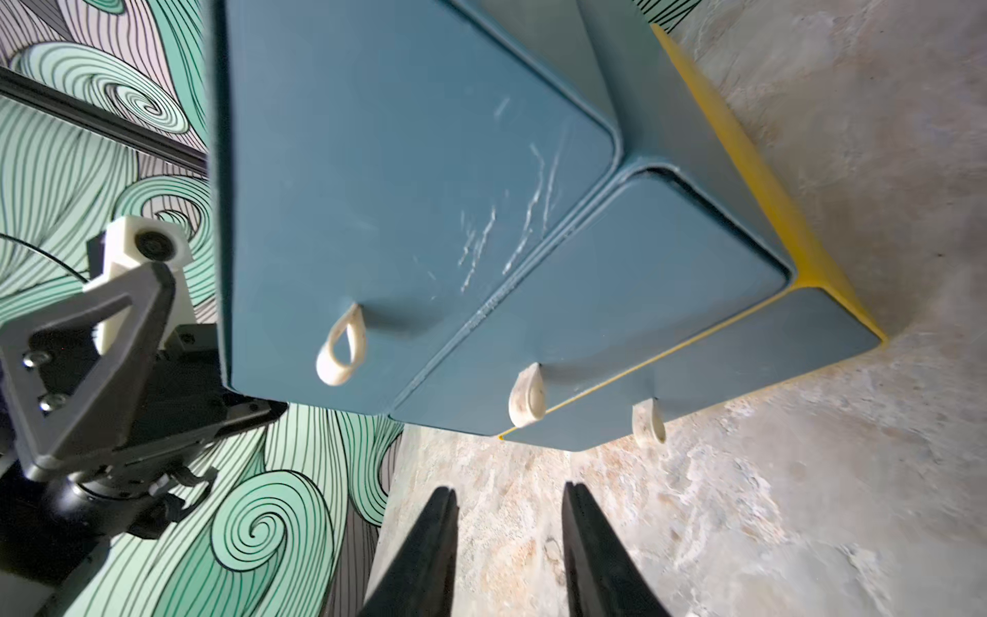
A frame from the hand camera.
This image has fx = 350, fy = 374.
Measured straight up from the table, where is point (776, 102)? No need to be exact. 0.00 m.
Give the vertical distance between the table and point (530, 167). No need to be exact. 0.17 m.
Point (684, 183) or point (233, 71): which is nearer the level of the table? Point (684, 183).
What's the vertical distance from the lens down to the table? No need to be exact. 0.19 m.
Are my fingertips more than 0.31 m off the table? No.
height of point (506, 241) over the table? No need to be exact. 0.16 m.
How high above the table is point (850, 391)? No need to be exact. 0.00 m.
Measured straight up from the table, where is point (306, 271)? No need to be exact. 0.20 m.
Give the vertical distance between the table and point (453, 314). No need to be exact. 0.16 m.
